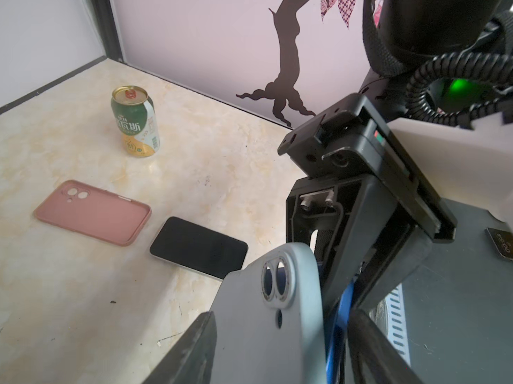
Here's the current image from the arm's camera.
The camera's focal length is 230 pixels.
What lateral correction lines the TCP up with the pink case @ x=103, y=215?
Seen from the wrist camera, the pink case @ x=103, y=215 is offset from the fingertips by 29.0 cm left.

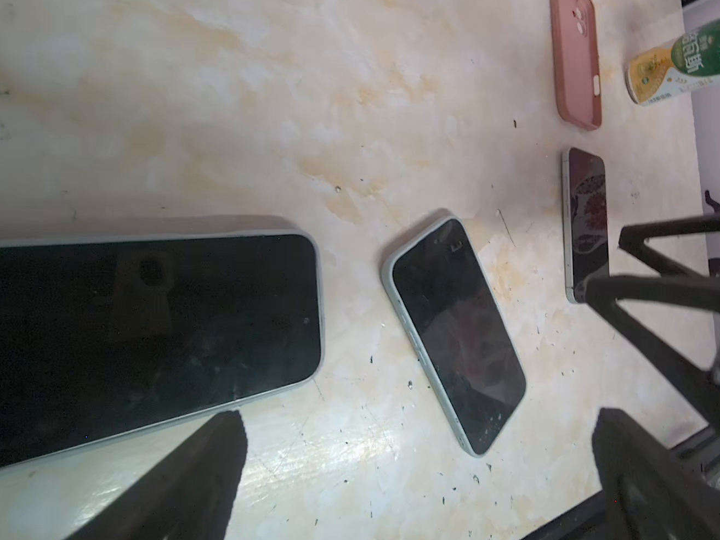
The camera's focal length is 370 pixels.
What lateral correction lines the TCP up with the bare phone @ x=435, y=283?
Seen from the wrist camera, the bare phone @ x=435, y=283 is offset from the fingertips by 1.3 cm right.

